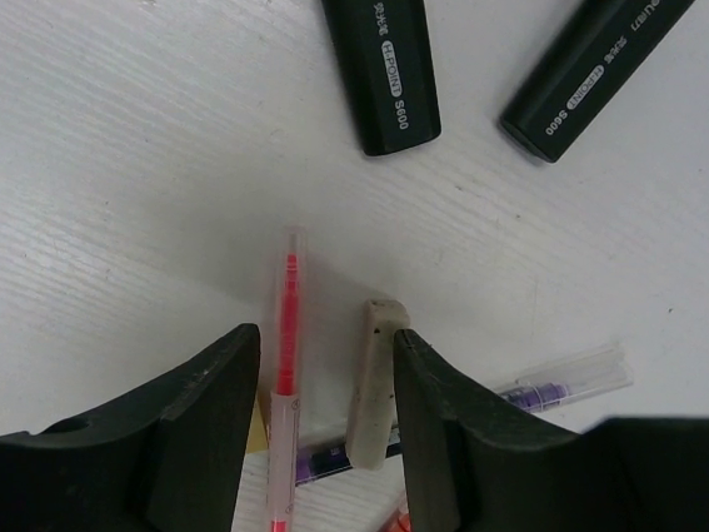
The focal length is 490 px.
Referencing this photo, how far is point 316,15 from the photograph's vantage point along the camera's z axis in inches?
5.27

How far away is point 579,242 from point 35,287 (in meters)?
0.179

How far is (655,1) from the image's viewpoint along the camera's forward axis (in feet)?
0.458

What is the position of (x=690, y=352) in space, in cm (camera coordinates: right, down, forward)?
(14.3, 3.7, 20.9)

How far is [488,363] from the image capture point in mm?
186

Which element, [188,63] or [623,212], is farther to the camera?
[623,212]

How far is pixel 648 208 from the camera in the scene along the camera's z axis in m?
0.180

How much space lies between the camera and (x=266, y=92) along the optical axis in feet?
0.450

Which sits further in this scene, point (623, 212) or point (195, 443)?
point (623, 212)

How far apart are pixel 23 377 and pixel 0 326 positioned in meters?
0.018

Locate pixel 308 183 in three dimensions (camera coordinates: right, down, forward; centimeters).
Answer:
(-1.4, -2.5, 14.8)

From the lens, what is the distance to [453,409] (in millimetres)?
84

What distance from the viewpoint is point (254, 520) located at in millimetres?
185

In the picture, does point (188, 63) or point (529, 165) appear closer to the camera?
point (188, 63)

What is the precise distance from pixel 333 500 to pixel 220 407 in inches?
4.27

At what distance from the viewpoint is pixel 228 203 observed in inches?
5.68

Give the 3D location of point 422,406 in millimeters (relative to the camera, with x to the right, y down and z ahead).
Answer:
(13, 28, 96)

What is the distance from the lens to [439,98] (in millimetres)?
149

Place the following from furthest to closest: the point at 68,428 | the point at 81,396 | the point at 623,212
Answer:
1. the point at 623,212
2. the point at 81,396
3. the point at 68,428

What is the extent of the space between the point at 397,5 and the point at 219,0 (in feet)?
0.151

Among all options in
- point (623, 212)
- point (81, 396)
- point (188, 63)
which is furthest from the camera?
point (623, 212)

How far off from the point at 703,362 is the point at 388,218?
162 mm

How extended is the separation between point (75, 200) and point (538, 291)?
0.508ft
